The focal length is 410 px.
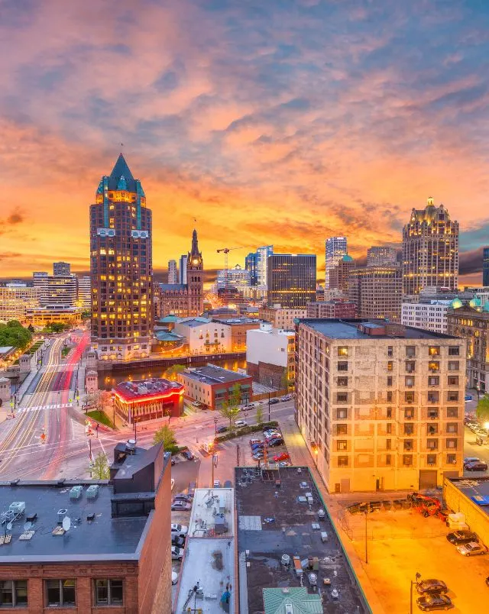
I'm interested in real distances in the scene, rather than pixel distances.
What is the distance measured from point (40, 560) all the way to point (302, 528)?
80.6 ft

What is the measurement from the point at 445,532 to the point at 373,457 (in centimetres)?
1201

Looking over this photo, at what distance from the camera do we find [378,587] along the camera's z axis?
129ft

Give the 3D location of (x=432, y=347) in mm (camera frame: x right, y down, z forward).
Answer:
(25924, 5544, 57344)

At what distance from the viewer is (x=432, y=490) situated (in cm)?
5734

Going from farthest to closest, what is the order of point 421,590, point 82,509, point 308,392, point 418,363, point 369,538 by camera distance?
point 308,392, point 418,363, point 369,538, point 421,590, point 82,509

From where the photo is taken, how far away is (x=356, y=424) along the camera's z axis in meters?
57.1

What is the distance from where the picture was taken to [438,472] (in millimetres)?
58062

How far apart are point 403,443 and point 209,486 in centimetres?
2784

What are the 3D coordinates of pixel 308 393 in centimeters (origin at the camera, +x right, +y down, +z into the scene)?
(1112, 1511, 7231)

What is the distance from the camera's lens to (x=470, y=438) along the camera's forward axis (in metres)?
78.1

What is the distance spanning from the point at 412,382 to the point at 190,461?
36.6 m

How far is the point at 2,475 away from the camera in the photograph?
62438 millimetres

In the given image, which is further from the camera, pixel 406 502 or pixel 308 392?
pixel 308 392

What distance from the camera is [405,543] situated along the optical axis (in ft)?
152

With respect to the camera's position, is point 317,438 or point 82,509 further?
point 317,438

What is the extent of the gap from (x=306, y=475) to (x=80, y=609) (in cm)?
3194

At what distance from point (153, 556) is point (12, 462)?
5559cm

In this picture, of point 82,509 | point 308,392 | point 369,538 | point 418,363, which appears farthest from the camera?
point 308,392

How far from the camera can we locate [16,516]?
24.3m

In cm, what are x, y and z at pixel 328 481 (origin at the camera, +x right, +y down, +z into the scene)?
(1172, 2423, 5759)

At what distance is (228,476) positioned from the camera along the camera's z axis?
62594mm
